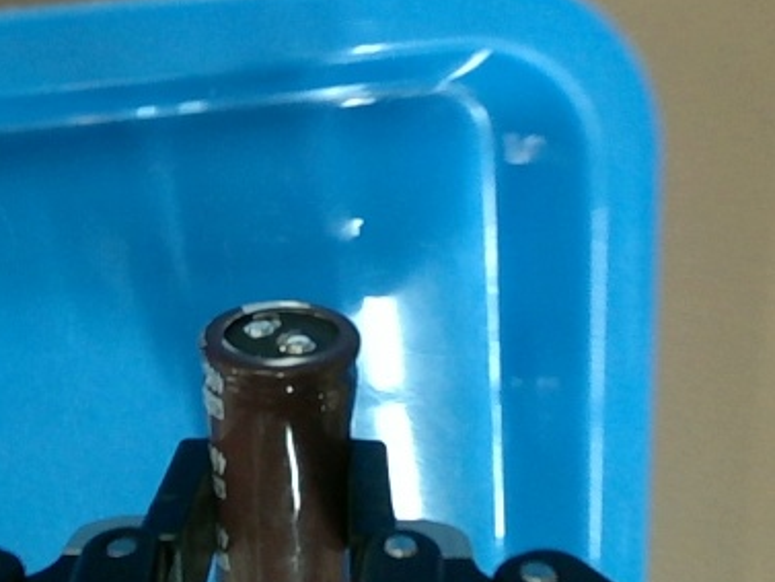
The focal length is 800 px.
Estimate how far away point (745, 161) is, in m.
0.18
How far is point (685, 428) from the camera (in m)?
0.20
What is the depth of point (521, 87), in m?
0.15
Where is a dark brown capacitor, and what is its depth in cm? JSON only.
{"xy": [278, 469], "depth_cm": 14.2}
